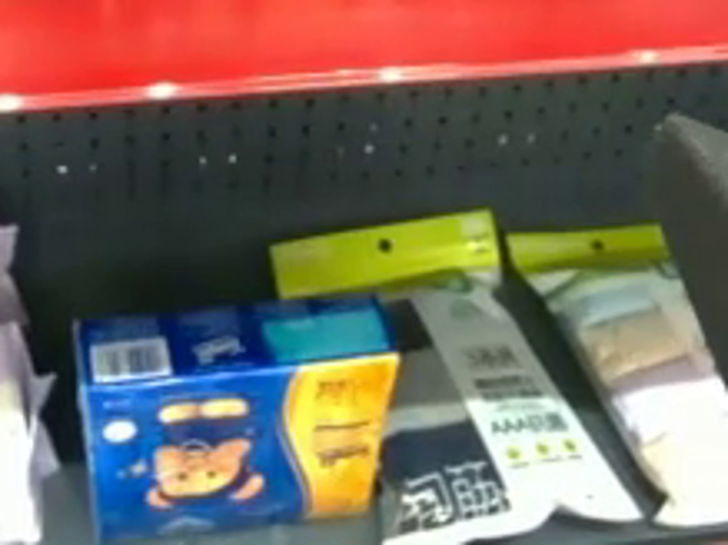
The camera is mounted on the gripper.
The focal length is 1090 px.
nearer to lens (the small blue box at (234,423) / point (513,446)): The small blue box at (234,423)
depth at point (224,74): 320 millimeters
